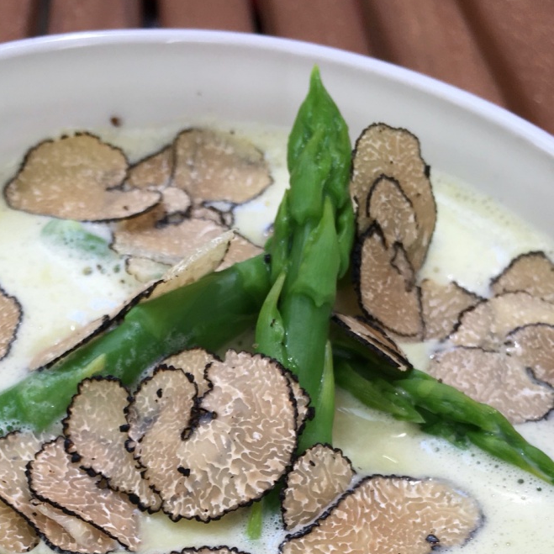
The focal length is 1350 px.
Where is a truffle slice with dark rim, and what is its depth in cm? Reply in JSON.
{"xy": [379, 540], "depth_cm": 22.5}
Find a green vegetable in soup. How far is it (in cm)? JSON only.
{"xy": [309, 252], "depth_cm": 24.7}
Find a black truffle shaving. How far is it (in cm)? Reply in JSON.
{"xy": [373, 340], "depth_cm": 24.1}
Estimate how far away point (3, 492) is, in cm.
22.6
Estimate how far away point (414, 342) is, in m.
0.26
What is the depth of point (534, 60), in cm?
31.4
